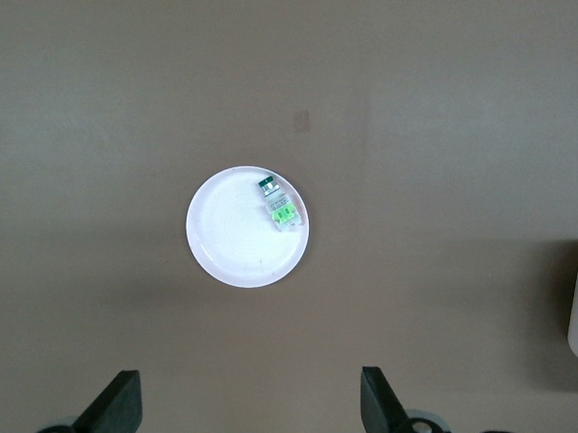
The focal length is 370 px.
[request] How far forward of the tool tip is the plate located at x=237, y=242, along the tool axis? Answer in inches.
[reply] 16.5 in
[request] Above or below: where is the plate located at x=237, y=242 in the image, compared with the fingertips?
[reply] Above
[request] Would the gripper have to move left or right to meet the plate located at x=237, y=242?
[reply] Left
